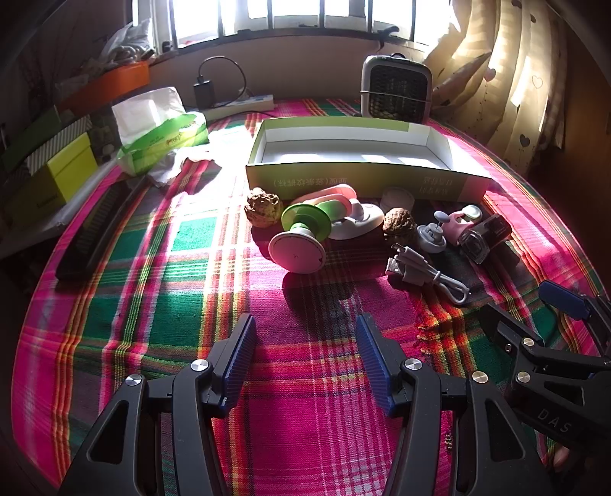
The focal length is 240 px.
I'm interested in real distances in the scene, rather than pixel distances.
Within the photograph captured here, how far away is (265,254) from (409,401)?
12.6 centimetres

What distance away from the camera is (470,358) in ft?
0.341

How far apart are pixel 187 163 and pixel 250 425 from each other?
300mm

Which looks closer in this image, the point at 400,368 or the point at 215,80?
the point at 400,368

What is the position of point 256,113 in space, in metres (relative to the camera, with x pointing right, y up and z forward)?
(-0.098, 0.296, 0.405)

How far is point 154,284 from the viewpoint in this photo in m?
0.143

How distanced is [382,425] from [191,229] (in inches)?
7.51

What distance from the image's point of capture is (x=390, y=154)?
25.9 centimetres

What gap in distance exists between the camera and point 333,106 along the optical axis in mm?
445

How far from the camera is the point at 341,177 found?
179 millimetres

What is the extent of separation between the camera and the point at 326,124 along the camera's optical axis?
26.8 centimetres

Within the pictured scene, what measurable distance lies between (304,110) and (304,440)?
0.507 meters

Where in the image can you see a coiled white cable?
[424, 273]

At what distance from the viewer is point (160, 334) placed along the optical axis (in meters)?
0.120

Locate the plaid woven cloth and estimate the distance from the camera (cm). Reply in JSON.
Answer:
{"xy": [183, 305], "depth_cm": 13.3}

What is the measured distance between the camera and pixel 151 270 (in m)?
0.151

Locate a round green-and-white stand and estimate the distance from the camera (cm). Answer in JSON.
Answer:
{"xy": [301, 237], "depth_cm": 12.4}

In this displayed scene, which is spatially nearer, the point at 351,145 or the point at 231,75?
the point at 351,145

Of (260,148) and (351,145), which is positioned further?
(351,145)

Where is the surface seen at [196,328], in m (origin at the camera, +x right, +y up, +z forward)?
(-0.064, -0.040, 0.123)
